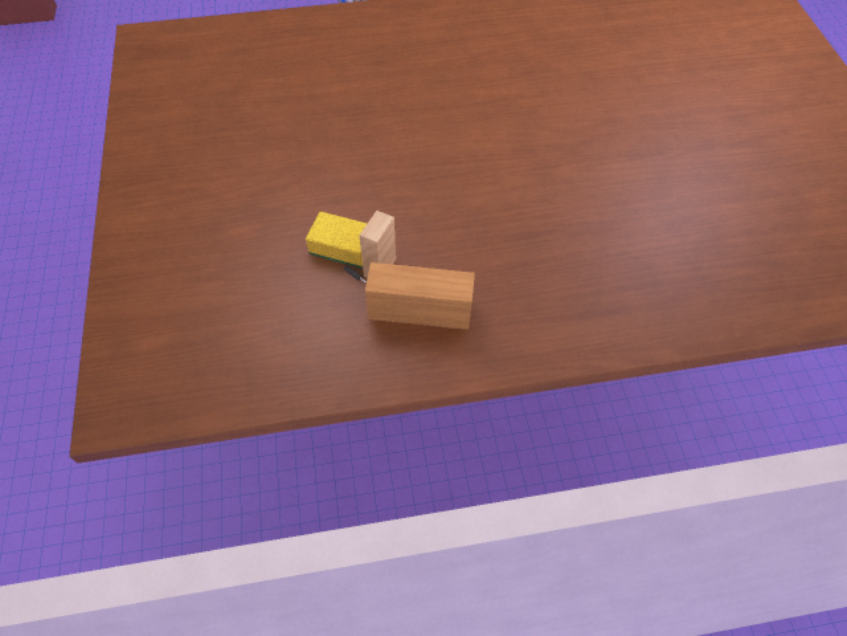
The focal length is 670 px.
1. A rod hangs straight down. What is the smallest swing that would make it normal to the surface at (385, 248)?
90 deg
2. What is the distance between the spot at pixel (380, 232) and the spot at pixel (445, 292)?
0.127 meters
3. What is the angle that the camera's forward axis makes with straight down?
32 deg
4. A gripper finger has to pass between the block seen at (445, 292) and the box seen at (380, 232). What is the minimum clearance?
0.016 meters
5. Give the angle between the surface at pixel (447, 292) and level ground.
1 deg
